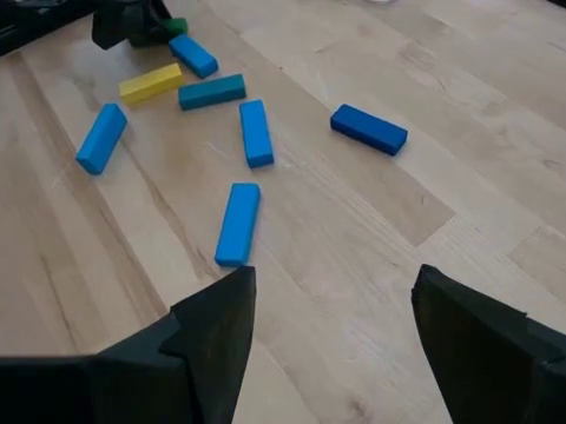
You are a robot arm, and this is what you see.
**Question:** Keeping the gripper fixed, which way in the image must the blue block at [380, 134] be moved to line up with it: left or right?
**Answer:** left

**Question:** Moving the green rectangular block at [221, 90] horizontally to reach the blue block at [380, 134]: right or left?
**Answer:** right

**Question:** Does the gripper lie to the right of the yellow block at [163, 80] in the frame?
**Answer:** yep

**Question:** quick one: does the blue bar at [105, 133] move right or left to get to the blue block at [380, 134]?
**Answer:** right

